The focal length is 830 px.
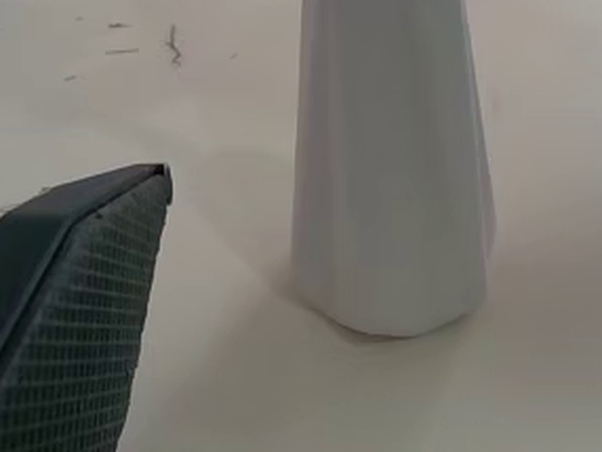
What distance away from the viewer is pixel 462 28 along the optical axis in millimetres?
244

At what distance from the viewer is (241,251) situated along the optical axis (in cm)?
32.8

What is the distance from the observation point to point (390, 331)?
0.284m

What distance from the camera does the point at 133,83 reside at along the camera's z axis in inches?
17.56

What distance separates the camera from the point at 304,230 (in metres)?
0.286

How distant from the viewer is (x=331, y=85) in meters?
0.248

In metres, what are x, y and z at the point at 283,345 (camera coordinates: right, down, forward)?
(-0.005, 0.040, 0.290)

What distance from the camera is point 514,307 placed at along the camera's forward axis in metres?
0.292

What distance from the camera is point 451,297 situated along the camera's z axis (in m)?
0.280

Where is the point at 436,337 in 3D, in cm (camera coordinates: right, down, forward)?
(4.7, 3.8, 28.6)

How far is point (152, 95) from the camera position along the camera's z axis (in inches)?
17.11
